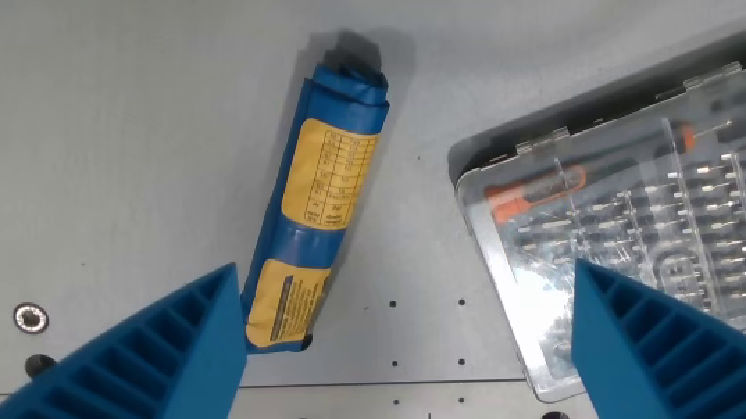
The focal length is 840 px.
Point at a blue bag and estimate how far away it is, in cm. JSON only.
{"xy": [314, 194], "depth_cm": 37.9}
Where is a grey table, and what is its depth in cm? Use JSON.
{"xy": [131, 97], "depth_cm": 39.0}
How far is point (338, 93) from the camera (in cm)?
36.4
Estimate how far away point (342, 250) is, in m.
0.426
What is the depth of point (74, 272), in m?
0.429
